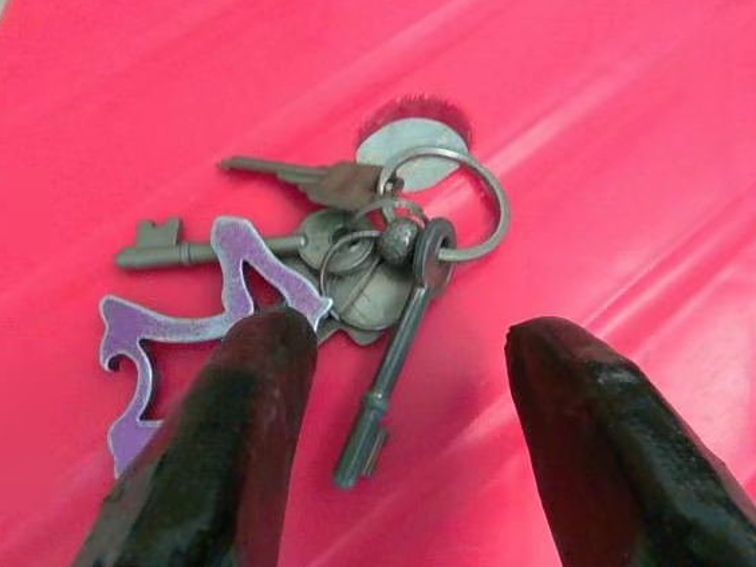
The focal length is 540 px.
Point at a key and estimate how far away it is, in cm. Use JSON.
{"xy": [433, 274], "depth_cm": 12.2}
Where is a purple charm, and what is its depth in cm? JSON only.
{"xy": [132, 323], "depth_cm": 12.4}
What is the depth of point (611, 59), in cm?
15.0
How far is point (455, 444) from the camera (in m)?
0.119
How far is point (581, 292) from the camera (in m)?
0.130
